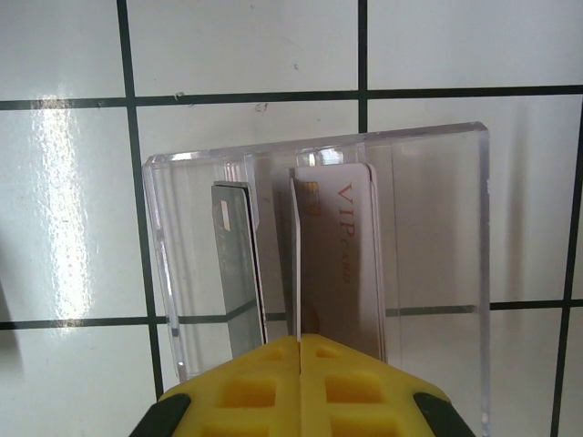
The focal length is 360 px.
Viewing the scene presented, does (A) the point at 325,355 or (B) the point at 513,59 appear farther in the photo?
(B) the point at 513,59

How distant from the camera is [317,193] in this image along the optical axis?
103mm

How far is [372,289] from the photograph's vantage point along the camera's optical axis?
99 mm

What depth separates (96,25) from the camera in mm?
148

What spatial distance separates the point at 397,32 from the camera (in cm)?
15.2

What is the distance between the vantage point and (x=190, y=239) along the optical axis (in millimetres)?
162

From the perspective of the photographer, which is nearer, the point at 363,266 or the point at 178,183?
the point at 363,266

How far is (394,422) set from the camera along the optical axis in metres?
0.056

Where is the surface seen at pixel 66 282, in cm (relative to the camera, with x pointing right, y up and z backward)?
(-10.5, -2.8, -16.6)

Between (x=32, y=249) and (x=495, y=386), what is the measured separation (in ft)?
0.764

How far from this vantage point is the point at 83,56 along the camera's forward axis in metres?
0.150

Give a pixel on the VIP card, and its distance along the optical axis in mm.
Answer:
(344, 264), 102 mm

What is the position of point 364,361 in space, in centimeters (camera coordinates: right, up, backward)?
(1.5, -2.9, -7.3)

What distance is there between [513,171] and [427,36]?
0.071m

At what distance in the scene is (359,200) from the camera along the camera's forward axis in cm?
9.5

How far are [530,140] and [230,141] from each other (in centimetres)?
13.4

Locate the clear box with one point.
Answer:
[437,228]

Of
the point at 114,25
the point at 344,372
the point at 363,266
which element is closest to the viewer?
the point at 344,372

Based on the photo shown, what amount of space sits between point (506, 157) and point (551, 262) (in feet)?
0.185
